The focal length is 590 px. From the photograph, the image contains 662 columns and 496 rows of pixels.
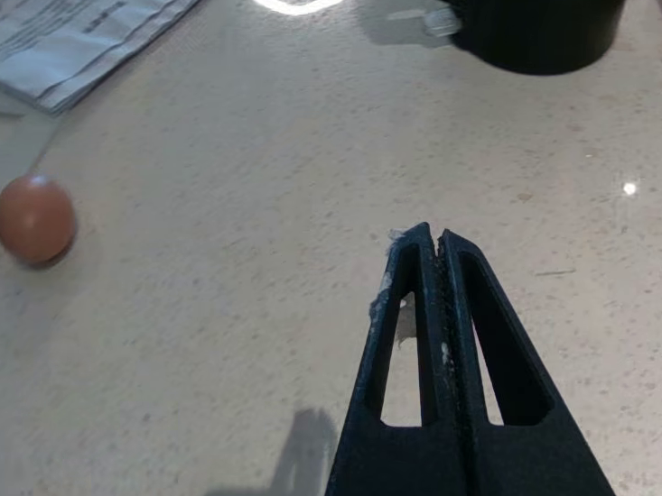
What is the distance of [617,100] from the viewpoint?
1.393 feet

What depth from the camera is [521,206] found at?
0.383 meters

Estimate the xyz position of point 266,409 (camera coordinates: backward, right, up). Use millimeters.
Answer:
(-328, -35, -91)

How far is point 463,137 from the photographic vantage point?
41.9 centimetres

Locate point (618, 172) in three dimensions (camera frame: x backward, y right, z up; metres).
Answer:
(-0.390, 0.201, 0.053)

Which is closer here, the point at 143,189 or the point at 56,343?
the point at 56,343

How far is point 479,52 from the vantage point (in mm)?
457

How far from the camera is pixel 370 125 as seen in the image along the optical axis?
0.433 m

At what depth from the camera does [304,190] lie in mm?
407

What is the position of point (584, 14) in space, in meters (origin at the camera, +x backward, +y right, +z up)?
(-0.399, 0.180, 0.165)

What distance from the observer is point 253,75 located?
18.63 inches

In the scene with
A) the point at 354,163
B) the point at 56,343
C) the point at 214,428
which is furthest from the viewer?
the point at 354,163

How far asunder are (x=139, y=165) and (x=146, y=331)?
0.134 m

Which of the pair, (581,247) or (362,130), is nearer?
(581,247)

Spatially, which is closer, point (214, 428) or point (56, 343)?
point (214, 428)

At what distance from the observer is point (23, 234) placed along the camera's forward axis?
378 mm

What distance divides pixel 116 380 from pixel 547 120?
1.121 ft

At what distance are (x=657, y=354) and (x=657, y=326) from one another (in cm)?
1.9

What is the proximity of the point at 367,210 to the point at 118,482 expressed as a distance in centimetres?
21.9

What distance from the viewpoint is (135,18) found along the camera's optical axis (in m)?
0.522

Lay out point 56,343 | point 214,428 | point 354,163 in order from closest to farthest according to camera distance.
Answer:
point 214,428, point 56,343, point 354,163

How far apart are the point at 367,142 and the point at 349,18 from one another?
0.142 m
